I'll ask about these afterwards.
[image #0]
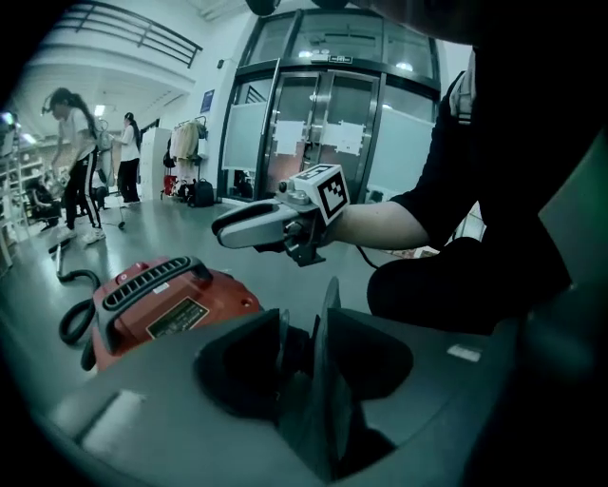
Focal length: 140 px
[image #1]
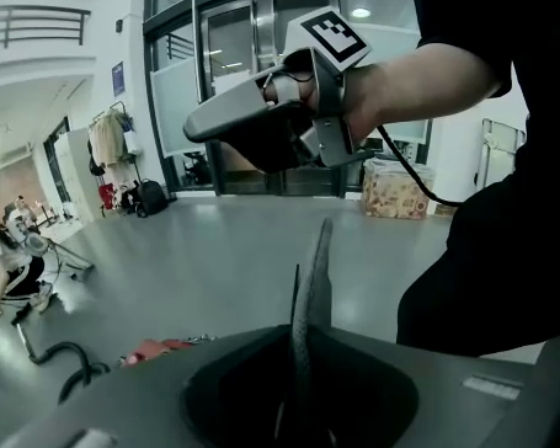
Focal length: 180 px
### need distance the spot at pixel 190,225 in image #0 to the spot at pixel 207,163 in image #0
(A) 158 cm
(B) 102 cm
A

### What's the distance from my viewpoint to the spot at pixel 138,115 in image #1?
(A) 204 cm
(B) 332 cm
A

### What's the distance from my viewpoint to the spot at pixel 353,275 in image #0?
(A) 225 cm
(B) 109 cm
B

